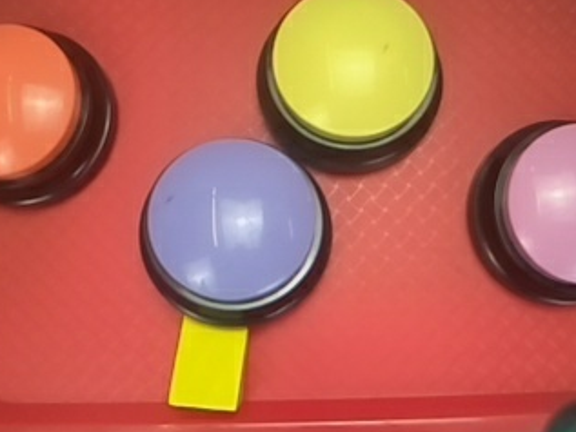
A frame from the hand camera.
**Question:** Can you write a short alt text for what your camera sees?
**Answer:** Colorful round buttons with black bases on a red surface, with a yellow block nearby.

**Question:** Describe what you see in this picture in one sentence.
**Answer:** Four domed buttons in different colors sit on a textured red surface, with a bright yellow block touching or close to one of them.

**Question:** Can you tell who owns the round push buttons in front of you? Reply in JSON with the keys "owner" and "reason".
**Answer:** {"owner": null, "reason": "I can't tell who owns the buttons from a photo."}

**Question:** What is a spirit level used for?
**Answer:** It is used to check whether a surface is level or upright.

**Question:** Determine whether the lavender button seen at (231, 224) is positioned at a distance of less than 20 cm from the camera. Yes or no?
**Answer:** no

